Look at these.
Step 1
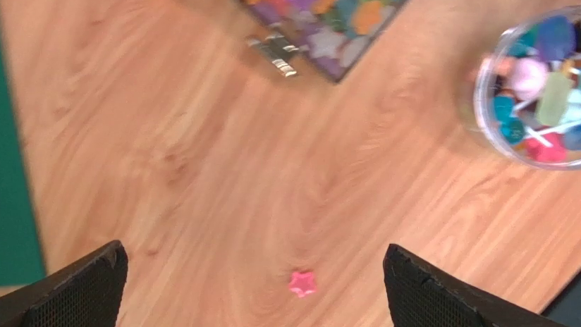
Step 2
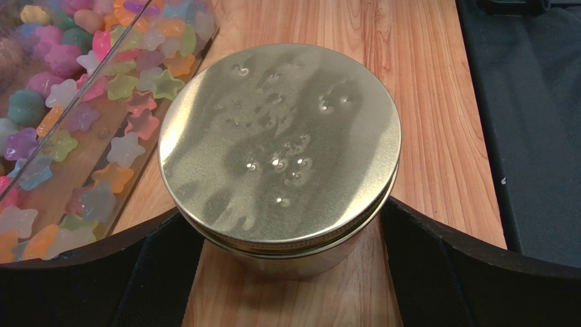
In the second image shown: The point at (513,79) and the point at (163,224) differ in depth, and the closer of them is the point at (163,224).
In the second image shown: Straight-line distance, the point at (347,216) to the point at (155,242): 61mm.
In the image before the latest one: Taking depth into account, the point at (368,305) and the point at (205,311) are 126mm apart.
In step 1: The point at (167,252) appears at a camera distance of 347mm.
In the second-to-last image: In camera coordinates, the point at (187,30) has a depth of 316mm.
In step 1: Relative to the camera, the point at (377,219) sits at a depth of 326mm.
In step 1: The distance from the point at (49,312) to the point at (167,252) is 266mm.
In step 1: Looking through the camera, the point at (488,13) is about 296mm away.
